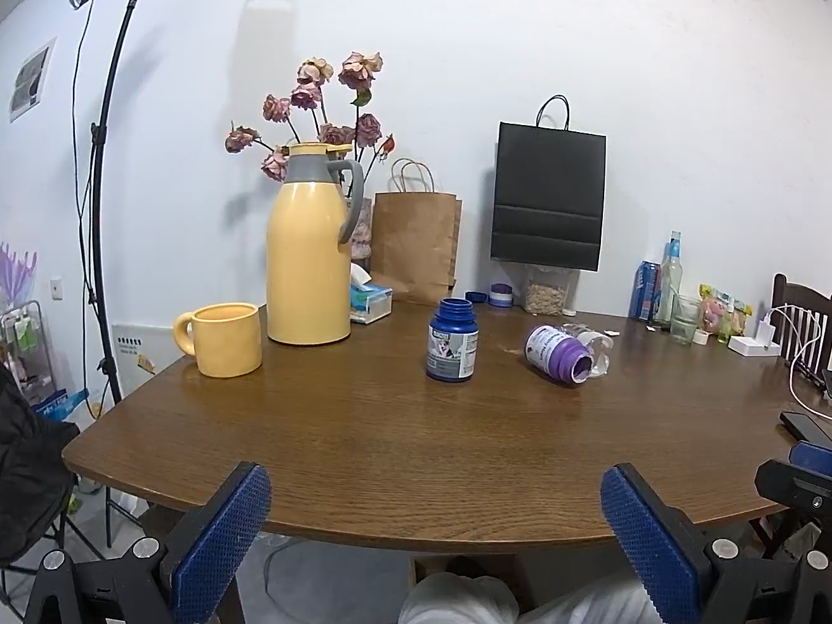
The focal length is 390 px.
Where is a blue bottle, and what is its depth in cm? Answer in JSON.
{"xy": [452, 341], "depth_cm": 47.4}
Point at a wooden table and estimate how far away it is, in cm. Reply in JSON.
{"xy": [438, 449], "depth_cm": 35.7}
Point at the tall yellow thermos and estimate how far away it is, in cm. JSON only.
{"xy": [309, 252], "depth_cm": 52.2}
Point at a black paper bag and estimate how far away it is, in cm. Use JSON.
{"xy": [549, 199], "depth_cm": 78.5}
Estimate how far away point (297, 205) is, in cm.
50.3
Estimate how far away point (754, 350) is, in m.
0.79
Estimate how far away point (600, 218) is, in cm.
77.7
